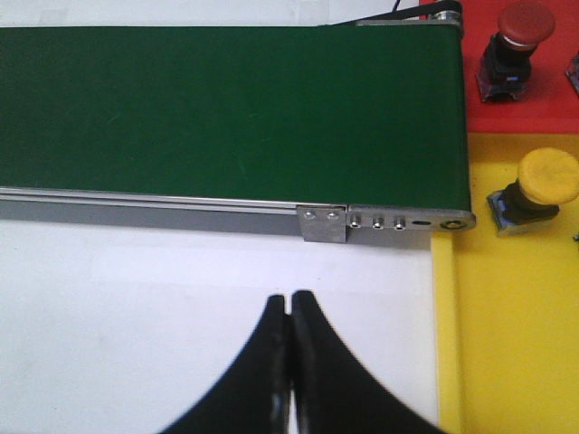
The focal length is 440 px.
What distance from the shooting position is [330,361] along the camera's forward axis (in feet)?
0.262

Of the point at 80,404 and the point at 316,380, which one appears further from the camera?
the point at 80,404

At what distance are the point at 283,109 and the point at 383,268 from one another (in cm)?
14.3

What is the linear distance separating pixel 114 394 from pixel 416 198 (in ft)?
0.852

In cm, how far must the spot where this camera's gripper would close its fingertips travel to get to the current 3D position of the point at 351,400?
4.9

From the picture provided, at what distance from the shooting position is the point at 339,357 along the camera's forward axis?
8.1 centimetres

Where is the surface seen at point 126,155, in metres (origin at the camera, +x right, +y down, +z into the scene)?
(-0.117, -0.038, 0.326)

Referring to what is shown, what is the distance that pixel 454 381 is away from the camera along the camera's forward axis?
11.22 inches

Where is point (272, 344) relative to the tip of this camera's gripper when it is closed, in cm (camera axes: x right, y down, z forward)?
(-0.6, -0.5, -3.0)

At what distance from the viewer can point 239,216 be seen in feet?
1.231

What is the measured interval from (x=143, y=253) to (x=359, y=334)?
0.613ft

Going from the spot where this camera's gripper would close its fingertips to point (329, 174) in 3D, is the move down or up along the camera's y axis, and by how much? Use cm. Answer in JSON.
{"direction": "up", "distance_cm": 5.4}

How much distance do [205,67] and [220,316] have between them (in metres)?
0.194

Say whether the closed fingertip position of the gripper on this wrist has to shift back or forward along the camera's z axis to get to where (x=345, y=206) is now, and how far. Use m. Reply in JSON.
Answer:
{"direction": "forward", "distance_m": 0.176}

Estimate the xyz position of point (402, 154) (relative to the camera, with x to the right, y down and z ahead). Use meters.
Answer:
(0.078, -0.036, 0.303)

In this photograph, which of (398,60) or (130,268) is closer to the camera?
(398,60)

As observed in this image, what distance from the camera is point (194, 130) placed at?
328 millimetres

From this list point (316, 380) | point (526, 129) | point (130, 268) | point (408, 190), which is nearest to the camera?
point (316, 380)

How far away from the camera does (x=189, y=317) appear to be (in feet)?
1.143

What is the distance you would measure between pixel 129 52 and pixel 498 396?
37.3cm

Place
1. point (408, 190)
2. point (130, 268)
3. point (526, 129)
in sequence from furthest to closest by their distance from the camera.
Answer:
point (130, 268) > point (526, 129) > point (408, 190)

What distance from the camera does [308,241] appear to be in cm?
36.0

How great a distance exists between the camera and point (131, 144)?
1.081 ft

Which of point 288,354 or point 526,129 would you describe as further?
point 526,129

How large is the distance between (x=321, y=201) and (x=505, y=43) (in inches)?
7.23

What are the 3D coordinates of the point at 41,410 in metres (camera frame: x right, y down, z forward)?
(-0.182, 0.152, 0.333)

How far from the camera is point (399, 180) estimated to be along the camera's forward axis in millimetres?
296
